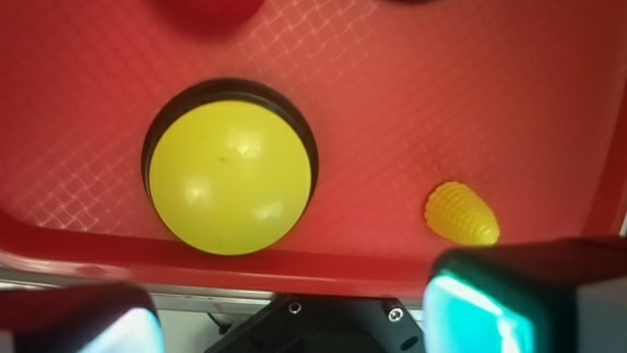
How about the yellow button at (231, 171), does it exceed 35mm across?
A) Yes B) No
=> A)
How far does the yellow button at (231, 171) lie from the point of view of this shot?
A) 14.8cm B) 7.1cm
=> A)
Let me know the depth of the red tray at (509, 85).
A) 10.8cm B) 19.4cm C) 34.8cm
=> B)
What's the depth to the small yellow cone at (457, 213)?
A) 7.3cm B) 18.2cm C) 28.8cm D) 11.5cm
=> B)
